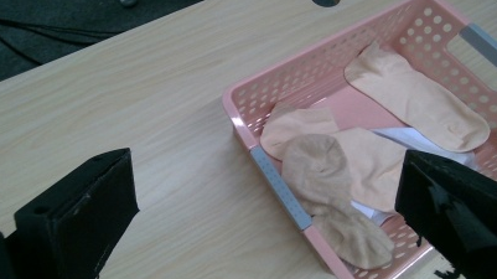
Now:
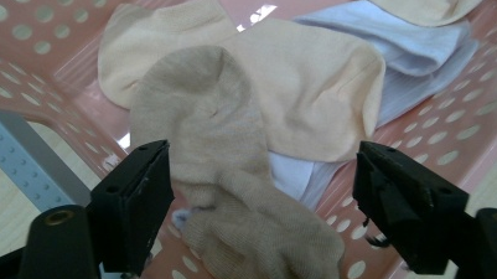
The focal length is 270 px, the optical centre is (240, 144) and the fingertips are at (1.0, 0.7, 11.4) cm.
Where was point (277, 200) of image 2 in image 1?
[363, 216]
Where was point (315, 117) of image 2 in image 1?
[379, 185]
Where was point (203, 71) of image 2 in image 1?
[322, 147]
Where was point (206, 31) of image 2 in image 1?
[321, 125]
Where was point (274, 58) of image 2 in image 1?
[360, 149]
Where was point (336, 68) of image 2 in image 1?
[394, 162]
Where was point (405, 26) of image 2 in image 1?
[435, 148]
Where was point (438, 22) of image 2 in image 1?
[455, 150]
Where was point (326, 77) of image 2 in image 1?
[388, 165]
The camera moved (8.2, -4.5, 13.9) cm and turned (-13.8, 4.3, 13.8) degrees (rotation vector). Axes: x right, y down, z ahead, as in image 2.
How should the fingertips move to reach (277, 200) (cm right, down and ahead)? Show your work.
In image 1: (363, 216)
Lens distortion: small
With the camera's turn undone = (363, 216) rotated by (13.8, -4.3, -13.8) degrees = (342, 122)
Disparity in y = 122 - 200 = -78 px
Pixels from centre = 122 - 144 = -22 px
Depth = (focal length * move down - pixels from centre * move ahead) / disparity = (270 * (-4.5) - (-22) * 13.9) / (-78) = (-1215 - (-305.8)) / (-78) = -909.2 / (-78) = 11.7 cm
Right of the camera = (x - centre x) * depth / focal length = (277 - 240) * 11.7 / 270 = 1.6 cm
Down from the camera = (y - centre y) * depth / focal length = (200 - 144) * 11.7 / 270 = 2.4 cm
Offset = (right, down, depth) - fingertips = (1.6, 2.4, 11.7) - (1.0, 0.7, 11.4) = (0.6, 1.7, 0.3) cm
Between the fingers? maybe
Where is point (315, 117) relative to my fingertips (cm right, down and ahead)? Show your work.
In image 1: (379, 185)
Lens distortion: small
With the camera's turn undone = (379, 185) rotated by (13.8, -4.3, -13.8) degrees = (353, 89)
Disparity in x = 353 - 315 = 38 px
Pixels from centre = 353 - 240 = 113 px
Depth = (focal length * move right - pixels from centre * move ahead) / disparity = (270 * 8.2 - 113 * 13.9) / 38 = (2214 - 1570.7) / 38 = 643.3 / 38 = 16.9 cm
Right of the camera = (x - centre x) * depth / focal length = (315 - 240) * 16.9 / 270 = 4.7 cm
Down from the camera = (y - centre y) * depth / focal length = (117 - 144) * 16.9 / 270 = -1.7 cm
Offset = (right, down, depth) - fingertips = (4.7, -1.7, 16.9) - (1.0, 0.7, 11.4) = (3.7, -2.4, 5.5) cm
Between the fingers? no
